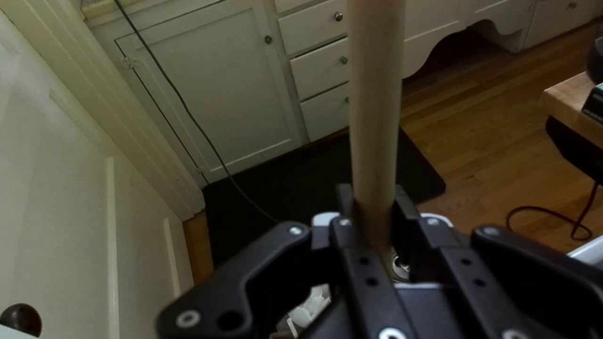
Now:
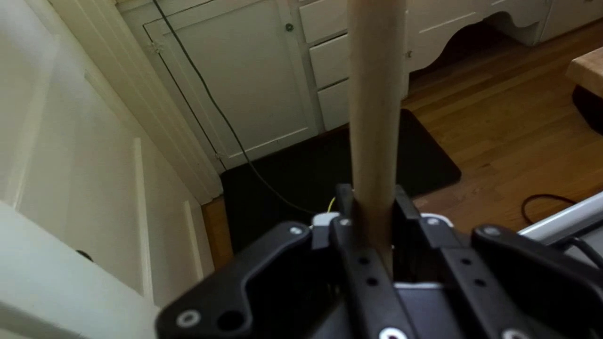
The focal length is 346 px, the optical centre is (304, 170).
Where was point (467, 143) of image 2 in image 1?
[452, 153]
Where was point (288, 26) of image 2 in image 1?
[267, 38]
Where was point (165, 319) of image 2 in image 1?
on the gripper
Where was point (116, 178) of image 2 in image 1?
[81, 204]
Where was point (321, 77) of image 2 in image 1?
[303, 88]
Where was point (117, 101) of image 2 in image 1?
[87, 120]
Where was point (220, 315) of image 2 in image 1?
on the gripper
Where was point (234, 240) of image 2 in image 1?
[216, 257]
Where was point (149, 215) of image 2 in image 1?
[119, 240]
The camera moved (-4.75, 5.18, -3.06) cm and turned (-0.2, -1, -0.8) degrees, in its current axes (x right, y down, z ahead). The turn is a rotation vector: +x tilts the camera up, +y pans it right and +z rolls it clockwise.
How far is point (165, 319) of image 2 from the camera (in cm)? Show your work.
In image 1: it moves with the camera, so can't triangulate
Depth ≈ 7.9 cm
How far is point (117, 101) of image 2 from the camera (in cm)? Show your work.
In image 1: (87, 120)
Lens distortion: small
Without the rotation = (87, 120) rotated by (0.2, 1, 0.8) degrees = (96, 116)
Parallax in x = 96 - 117 = -21 px
Pixels from centre = 96 - 304 = -208 px
Depth = (focal length × move right - pixels from centre × move ahead) / parallax = (346 × (-4.75) - (-208) × (-3.06)) / (-21) = (-1643.5 - 636.48) / (-21) = -2279.98 / (-21) = 108.6 cm
